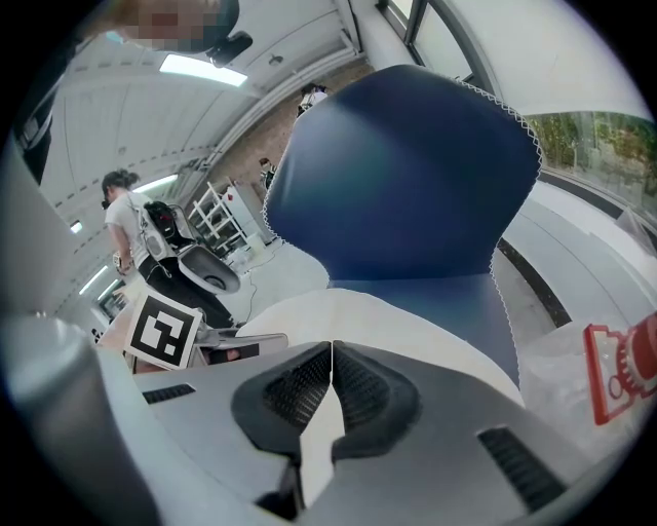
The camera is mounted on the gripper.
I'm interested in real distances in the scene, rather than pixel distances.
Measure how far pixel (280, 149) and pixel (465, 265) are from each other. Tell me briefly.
distance from pixel (280, 149) to pixel (465, 265) is roughly 3.833 metres

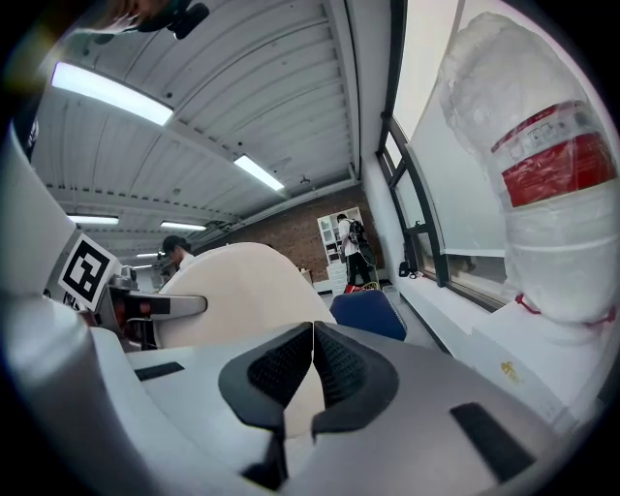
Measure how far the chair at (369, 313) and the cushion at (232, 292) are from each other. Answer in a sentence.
distance from the chair at (369, 313) to the cushion at (232, 292) is roughly 0.722 metres

